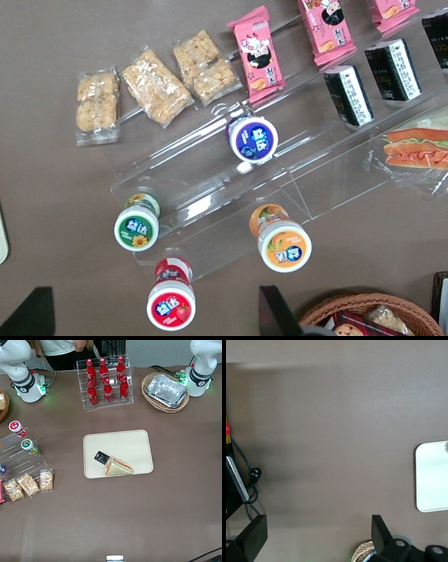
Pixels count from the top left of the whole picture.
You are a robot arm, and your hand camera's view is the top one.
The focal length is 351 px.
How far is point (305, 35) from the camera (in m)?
0.542
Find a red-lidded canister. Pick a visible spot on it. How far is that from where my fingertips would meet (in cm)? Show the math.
Where the fingertips would meet: at (159, 289), depth ≈ 15.5 cm
Red-lidded canister: at (171, 300), depth ≈ 38.6 cm
Forward = object depth - fingertip depth = 38.6 - 15.5 = 23.1 cm
Right of the fingertips ≈ -0.1 cm
Down from the fingertips ≈ 9.2 cm
Distance = √(forward² + right² + down²) = √(23.1² + (-0.1)² + 9.2²) = 24.9 cm
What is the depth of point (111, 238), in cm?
61.9
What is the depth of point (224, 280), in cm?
63.3
